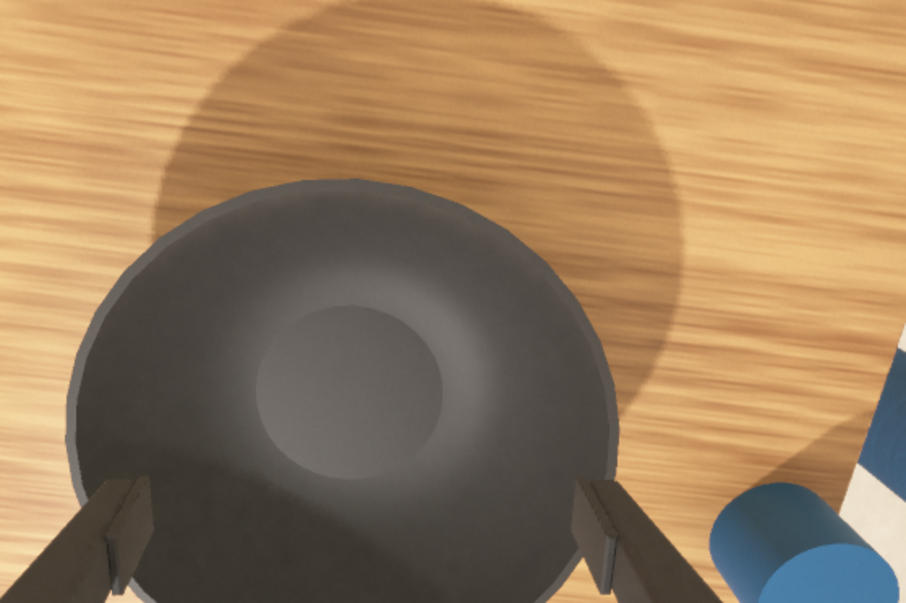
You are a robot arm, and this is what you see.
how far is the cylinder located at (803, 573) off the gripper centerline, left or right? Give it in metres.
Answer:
right by 0.142 metres
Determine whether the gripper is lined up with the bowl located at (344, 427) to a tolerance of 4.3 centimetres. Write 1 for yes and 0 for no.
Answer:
0
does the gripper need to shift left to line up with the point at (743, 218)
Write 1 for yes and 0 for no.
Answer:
0
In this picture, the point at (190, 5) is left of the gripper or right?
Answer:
left
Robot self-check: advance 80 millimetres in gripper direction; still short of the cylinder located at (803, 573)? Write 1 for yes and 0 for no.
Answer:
1
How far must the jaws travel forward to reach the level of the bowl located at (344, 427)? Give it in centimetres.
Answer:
14.6 centimetres
